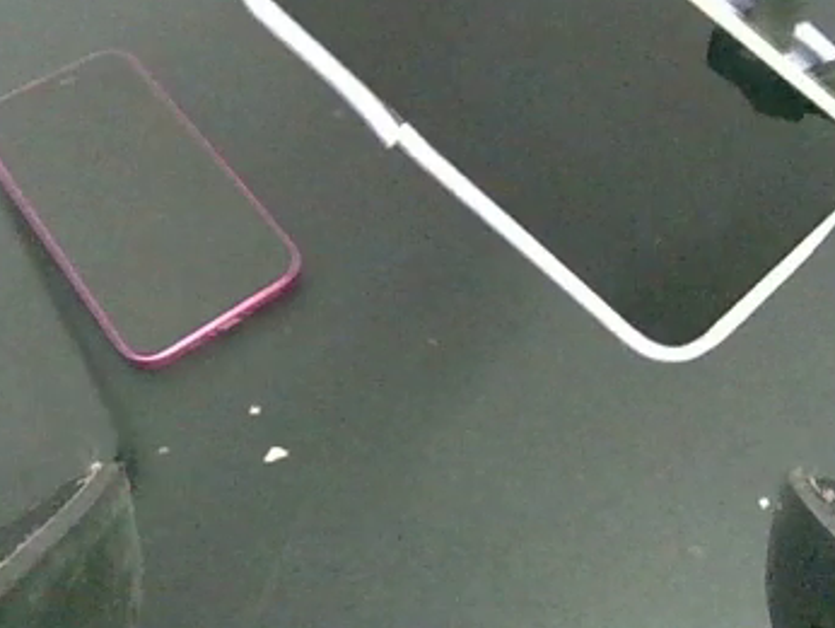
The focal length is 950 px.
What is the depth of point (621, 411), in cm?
32.4
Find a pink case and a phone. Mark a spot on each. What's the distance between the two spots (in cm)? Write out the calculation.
Pink case: pixel (266, 293), depth: about 34.1 cm
Phone: pixel (153, 230), depth: about 35.5 cm
Difference in the image plane: about 5.0 cm
Depth difference = 35.5 - 34.1 = 1.4 cm
Total distance = sqrt(difference in the image plane^2 + depth difference^2) = sqrt(5.0^2 + 1.4^2) = 5.2 cm
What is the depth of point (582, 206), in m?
0.213
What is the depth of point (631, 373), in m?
0.333
